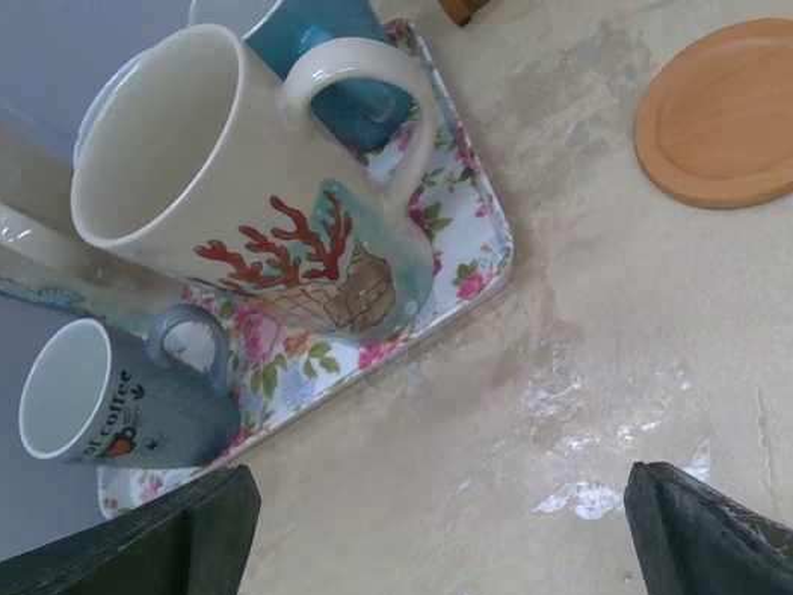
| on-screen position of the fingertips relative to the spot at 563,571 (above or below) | Above. |
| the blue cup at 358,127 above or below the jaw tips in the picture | Above. |
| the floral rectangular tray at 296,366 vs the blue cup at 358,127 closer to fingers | The floral rectangular tray. |
